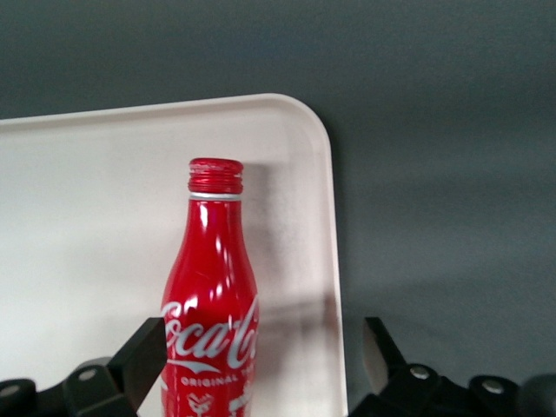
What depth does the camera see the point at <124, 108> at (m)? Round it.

0.21 metres.

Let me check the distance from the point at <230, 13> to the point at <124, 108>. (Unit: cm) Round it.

9 centimetres.

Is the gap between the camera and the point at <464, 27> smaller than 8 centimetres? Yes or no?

No.

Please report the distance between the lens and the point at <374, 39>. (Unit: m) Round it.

0.20 metres.

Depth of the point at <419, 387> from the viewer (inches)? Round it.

3 inches.

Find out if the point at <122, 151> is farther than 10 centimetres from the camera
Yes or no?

Yes.

